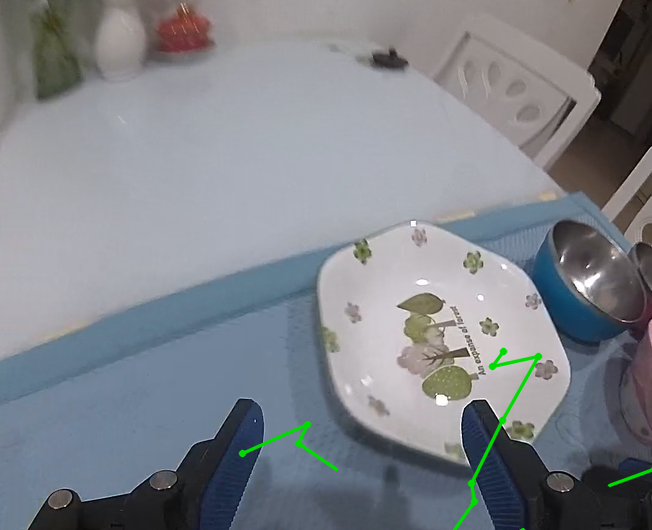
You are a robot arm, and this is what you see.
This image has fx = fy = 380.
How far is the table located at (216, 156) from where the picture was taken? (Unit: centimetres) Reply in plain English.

That's 35.5 cm.

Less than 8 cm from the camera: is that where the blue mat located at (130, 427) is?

nope

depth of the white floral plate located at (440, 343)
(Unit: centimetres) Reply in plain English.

Looks like 23.5 cm.

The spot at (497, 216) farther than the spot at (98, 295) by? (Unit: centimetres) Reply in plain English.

Around 11.0 cm deeper.

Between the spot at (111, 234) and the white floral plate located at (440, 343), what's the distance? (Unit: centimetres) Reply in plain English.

I get 26.6 cm.

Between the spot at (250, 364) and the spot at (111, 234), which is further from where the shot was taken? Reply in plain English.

The farther one is the spot at (111, 234).

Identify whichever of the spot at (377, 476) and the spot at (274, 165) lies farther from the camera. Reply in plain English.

The spot at (274, 165) lies farther out.

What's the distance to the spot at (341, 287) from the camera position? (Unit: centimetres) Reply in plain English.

Roughly 23.1 cm from the viewpoint.

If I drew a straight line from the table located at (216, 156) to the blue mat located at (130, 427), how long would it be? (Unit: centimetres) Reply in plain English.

Around 26.6 cm.

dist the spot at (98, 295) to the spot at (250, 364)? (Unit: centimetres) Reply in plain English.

They're about 12.7 cm apart.

